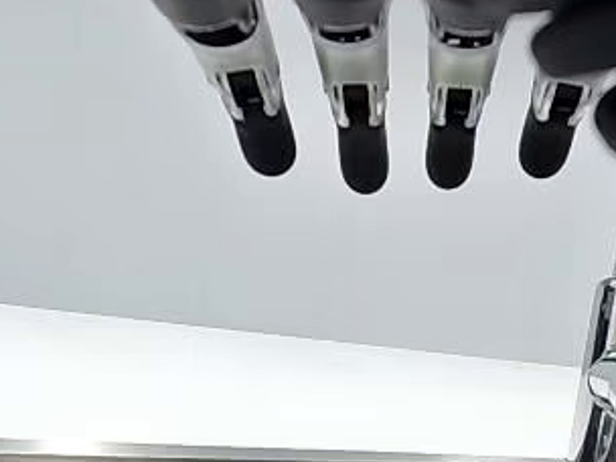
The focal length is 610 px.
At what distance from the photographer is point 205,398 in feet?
1.747

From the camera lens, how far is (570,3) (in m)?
0.068

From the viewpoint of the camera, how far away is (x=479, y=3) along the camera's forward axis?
0.081 meters

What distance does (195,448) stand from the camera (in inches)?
13.70

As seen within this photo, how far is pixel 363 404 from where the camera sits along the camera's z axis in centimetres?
54.0

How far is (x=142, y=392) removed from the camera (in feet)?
1.785

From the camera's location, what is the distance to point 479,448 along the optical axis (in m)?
0.442

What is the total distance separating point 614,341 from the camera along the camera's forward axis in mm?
423

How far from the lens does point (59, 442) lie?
335mm
